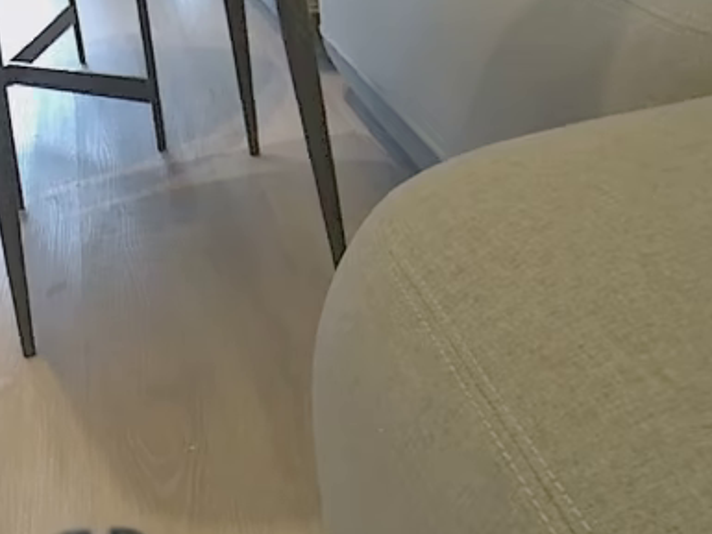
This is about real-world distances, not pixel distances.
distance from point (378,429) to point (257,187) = 40 inches
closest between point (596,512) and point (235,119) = Point (596,512)
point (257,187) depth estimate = 56 inches
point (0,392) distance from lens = 39 inches
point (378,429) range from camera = 17 inches
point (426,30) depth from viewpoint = 46 inches
